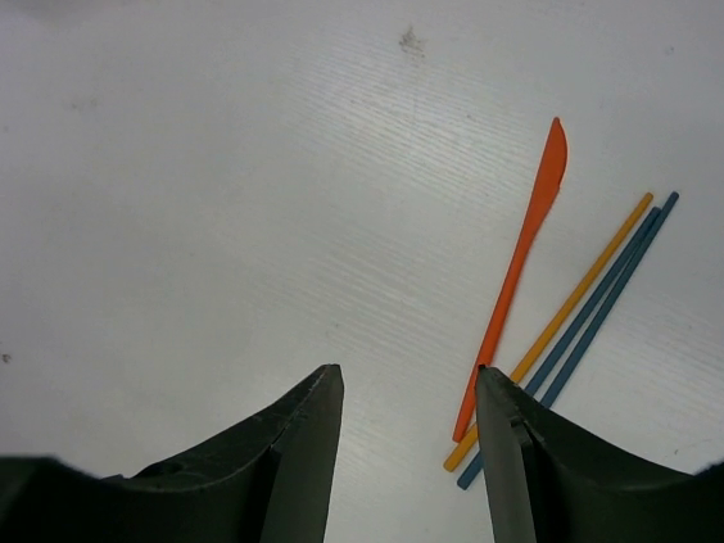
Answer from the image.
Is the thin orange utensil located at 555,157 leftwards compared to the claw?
no
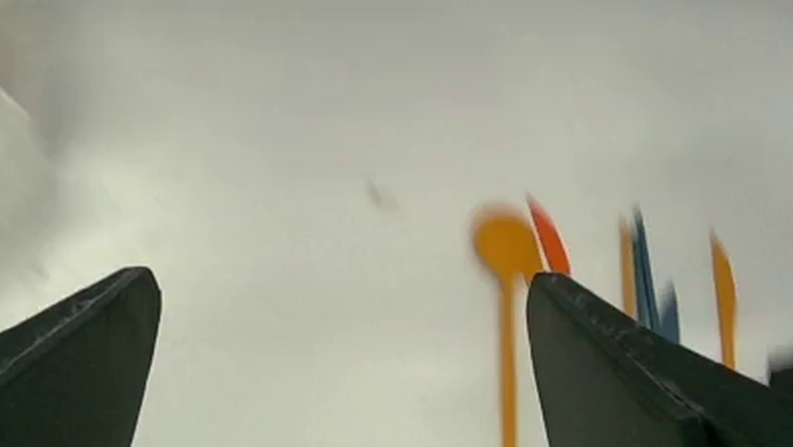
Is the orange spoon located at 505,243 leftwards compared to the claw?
no
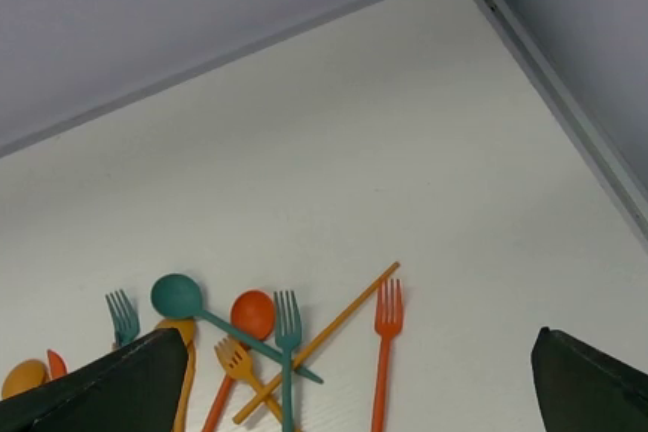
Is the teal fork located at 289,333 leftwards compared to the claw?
yes
